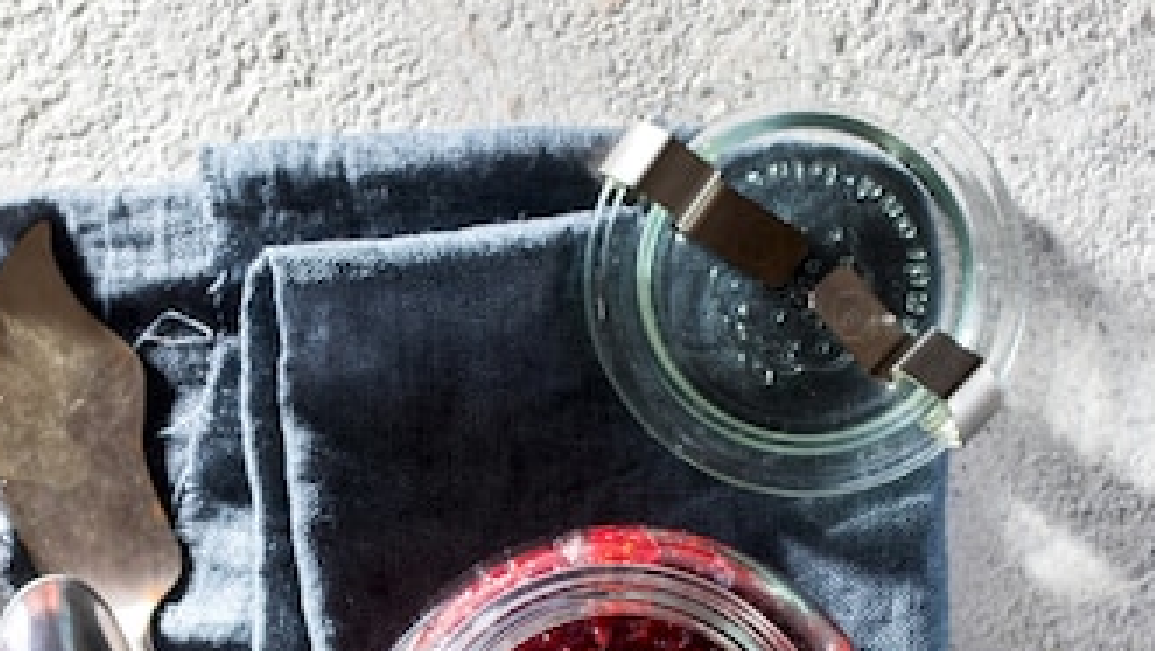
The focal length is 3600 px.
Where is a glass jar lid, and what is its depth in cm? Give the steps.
Position in the image: (806, 292)
Edges: (586, 274), (1020, 306)
Size in pixels = sqrt((1020 - 586)**2 + (306 - 274)**2) = 435 px
Real size ~ 7.3 cm
Distance = focal length * real size / size in pixels = 3600 * 7.3 / 435 = 60.4 cm
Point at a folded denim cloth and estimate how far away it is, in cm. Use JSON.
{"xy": [299, 582], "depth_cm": 60.6}
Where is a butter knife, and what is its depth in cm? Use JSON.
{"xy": [138, 568], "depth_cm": 61.3}
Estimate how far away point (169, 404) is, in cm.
61.7
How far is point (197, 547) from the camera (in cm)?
61.5
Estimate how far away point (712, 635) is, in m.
0.572
